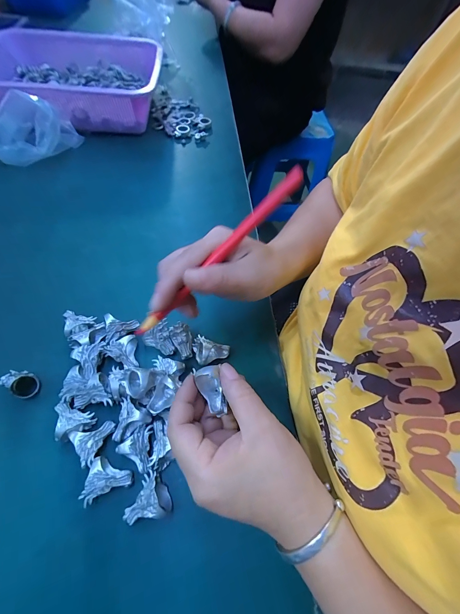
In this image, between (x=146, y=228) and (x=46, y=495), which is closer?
(x=46, y=495)

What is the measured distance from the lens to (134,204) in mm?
402

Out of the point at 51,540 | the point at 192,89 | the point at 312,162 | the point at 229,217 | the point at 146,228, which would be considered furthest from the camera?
the point at 312,162

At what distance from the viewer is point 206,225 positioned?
417mm

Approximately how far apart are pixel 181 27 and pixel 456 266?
72.8 cm

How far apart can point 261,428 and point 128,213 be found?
0.350 metres

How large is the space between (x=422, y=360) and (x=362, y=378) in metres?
0.041

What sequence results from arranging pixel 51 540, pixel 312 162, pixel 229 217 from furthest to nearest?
pixel 312 162 > pixel 229 217 > pixel 51 540

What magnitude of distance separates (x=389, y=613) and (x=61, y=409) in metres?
0.273

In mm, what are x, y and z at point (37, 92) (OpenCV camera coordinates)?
(-287, -320, 403)

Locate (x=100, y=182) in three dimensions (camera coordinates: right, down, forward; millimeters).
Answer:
(-198, -191, 412)

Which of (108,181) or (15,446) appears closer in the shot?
(15,446)

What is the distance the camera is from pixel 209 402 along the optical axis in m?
0.206

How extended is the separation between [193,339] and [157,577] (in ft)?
0.646

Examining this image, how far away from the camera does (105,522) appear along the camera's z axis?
0.724 feet

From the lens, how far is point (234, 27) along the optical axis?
597 mm

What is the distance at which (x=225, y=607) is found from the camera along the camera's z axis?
0.208m

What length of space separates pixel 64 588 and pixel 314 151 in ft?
4.072

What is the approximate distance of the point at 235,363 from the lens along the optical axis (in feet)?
0.985

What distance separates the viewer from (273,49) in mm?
609

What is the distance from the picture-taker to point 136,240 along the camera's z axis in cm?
37.8

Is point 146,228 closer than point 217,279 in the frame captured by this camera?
No

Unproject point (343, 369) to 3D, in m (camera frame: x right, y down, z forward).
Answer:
(0.082, 0.045, 0.195)
